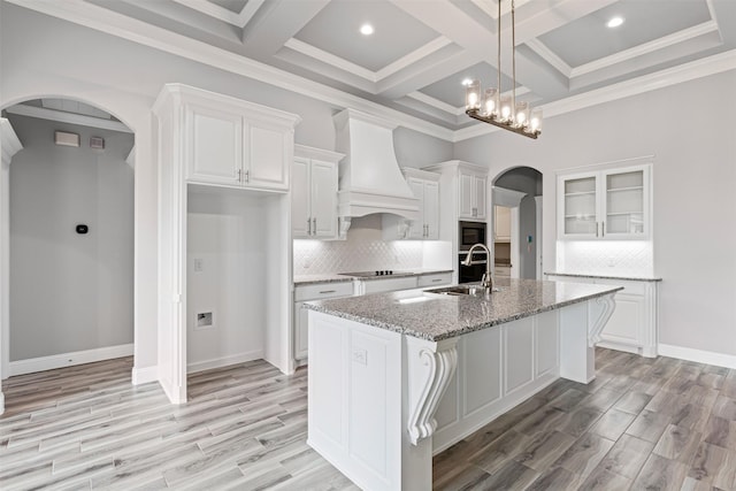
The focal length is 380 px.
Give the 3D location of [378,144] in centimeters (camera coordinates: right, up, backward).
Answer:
(14, 132, -489)

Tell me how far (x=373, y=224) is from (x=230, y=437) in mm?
3387

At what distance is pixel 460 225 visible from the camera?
225 inches

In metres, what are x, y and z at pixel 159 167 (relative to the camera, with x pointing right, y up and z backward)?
(-1.93, 0.72, -3.47)

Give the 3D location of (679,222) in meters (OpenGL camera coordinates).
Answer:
(3.54, 0.26, -4.27)

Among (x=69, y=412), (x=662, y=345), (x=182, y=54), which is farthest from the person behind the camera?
(x=662, y=345)

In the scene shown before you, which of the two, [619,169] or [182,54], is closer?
[182,54]

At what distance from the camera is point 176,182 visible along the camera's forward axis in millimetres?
3100

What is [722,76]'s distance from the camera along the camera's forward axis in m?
3.98

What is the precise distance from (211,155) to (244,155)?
0.98 feet

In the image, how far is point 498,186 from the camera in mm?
7078

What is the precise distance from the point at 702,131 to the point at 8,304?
7.21 m

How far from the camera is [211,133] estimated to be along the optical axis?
10.6 feet

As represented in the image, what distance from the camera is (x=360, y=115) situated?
4.71 meters

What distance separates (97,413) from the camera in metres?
2.88

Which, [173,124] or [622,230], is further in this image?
[622,230]

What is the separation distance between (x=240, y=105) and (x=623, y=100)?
453 cm

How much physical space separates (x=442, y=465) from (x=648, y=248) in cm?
398

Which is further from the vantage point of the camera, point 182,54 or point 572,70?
point 572,70

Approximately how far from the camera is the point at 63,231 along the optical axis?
399cm

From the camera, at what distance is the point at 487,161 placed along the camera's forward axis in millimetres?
6070

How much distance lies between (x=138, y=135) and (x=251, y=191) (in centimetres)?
110

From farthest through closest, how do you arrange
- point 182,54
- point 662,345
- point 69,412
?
point 662,345
point 182,54
point 69,412
